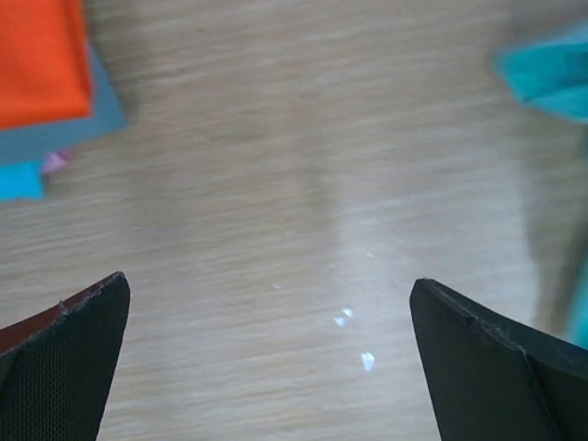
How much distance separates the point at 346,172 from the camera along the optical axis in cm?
38.9

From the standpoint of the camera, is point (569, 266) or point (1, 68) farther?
point (569, 266)

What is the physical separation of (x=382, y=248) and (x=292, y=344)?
110mm

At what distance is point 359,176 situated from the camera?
1.277 feet

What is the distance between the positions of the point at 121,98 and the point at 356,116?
0.638ft

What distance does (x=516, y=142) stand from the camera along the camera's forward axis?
38.5 cm

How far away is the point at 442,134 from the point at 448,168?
0.028 m

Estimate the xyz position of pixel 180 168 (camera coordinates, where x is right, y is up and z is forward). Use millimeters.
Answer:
(-95, 43, 392)

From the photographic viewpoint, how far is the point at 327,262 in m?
0.394

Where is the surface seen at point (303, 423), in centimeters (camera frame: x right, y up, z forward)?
(0.8, -17.4, 40.2)

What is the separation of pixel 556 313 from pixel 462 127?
0.567ft

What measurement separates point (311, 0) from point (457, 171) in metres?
0.181

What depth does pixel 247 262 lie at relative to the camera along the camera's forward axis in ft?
1.297

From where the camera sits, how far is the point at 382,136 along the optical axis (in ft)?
1.269

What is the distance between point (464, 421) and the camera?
111 mm

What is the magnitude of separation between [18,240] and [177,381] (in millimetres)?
183

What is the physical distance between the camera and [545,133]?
1.258 ft

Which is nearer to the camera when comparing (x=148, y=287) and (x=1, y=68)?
(x=1, y=68)

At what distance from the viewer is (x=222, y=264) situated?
0.396m

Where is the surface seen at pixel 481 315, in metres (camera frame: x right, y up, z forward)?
(0.044, -0.022, 0.111)

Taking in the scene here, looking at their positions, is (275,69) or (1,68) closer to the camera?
(1,68)
